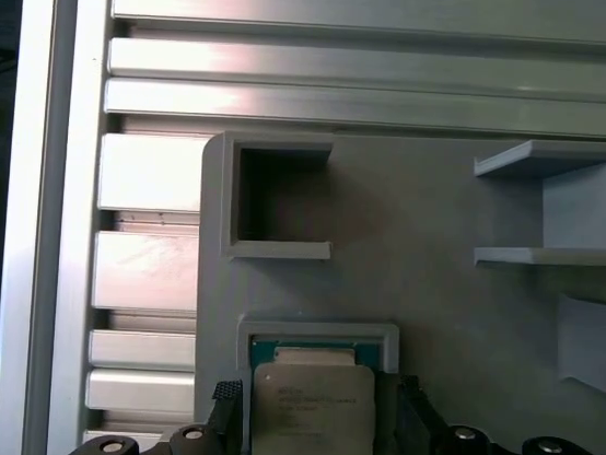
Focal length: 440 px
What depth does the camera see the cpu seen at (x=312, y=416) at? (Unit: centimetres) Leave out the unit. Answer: 15.1
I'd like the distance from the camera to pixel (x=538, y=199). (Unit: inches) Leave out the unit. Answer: 6.8
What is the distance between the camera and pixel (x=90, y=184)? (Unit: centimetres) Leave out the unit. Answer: 17.4
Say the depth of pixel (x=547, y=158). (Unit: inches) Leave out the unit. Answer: 5.4
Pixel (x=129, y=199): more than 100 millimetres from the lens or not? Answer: yep
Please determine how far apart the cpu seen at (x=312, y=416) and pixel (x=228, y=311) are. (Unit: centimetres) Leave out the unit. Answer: 4.9
